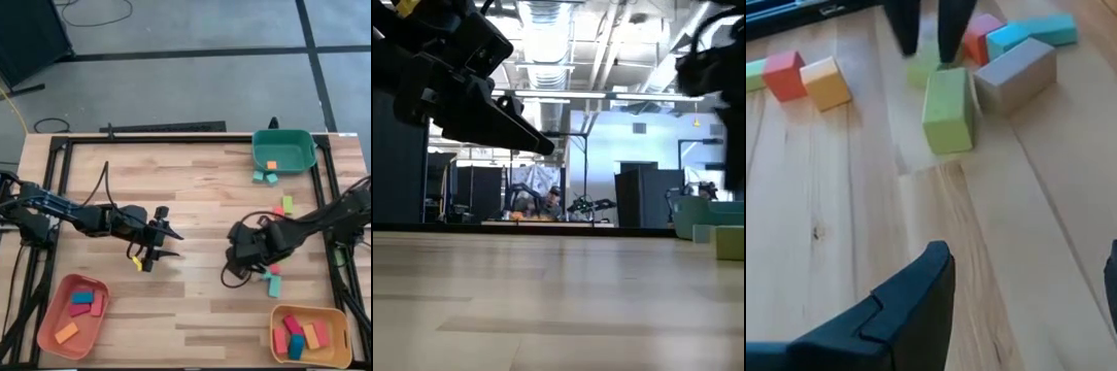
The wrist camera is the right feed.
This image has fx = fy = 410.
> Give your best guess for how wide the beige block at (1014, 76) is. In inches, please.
1.6
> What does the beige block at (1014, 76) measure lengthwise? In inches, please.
2.7
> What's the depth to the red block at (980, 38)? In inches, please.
13.2
